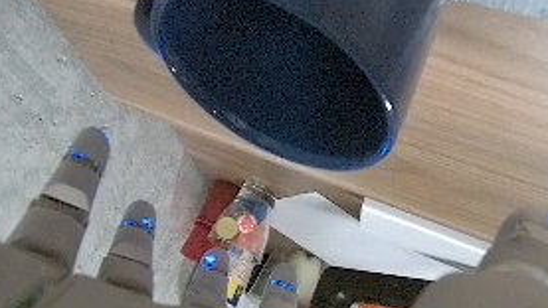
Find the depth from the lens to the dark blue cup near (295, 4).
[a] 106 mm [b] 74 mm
a
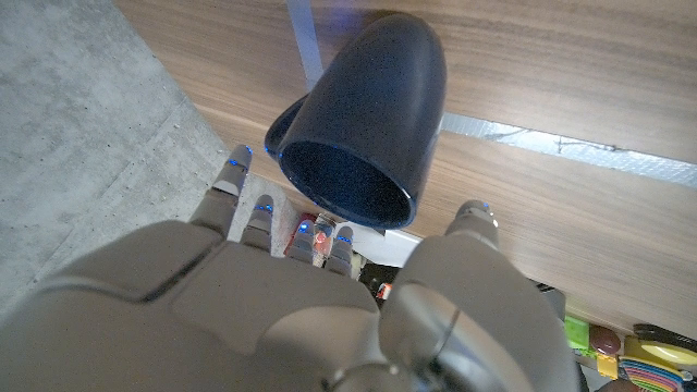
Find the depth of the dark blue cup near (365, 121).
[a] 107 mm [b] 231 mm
a
